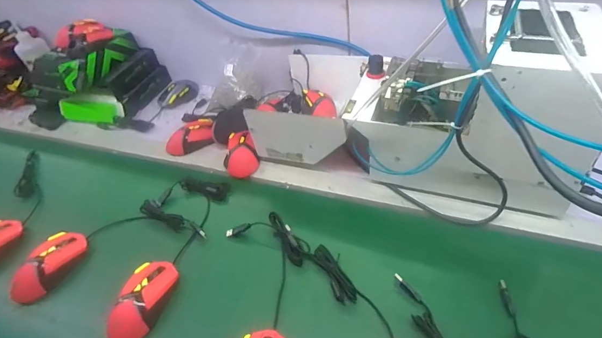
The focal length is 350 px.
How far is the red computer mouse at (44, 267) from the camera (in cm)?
61.0
